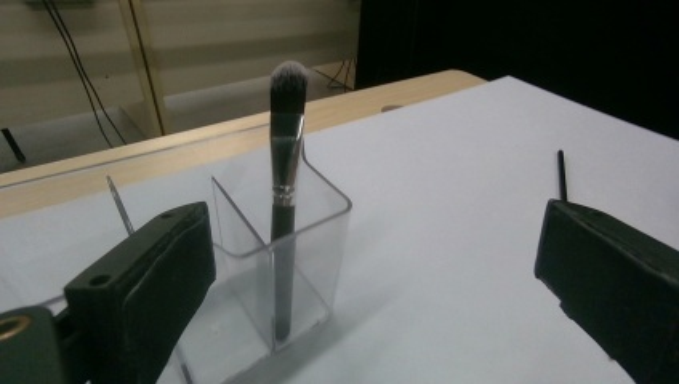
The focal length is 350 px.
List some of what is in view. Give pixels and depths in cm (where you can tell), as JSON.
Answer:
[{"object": "brush", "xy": [285, 199], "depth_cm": 17.0}, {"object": "thin stick", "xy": [120, 208]}, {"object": "holder", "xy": [324, 240], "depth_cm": 15.2}]

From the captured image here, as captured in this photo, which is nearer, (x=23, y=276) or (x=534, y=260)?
(x=23, y=276)

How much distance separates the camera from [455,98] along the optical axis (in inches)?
19.20

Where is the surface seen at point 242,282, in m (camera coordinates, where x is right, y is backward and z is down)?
(-0.037, -0.133, 0.035)

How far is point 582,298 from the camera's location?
3.09 inches

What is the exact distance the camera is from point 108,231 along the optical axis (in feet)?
0.768

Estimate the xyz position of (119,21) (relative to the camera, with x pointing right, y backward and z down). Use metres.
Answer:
(-0.697, -1.091, -0.539)

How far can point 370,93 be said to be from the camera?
519 millimetres

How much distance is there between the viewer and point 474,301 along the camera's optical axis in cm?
22.3

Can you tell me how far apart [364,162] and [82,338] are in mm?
291

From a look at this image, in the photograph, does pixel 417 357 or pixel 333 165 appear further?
pixel 333 165

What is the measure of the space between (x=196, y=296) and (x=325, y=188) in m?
0.092

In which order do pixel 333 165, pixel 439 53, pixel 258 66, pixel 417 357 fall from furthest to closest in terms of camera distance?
pixel 258 66, pixel 439 53, pixel 333 165, pixel 417 357

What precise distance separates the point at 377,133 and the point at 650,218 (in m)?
0.268

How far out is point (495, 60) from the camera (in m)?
1.116

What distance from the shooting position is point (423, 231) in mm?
269

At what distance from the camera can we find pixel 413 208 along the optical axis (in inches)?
11.37

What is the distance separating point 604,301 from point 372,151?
288 mm
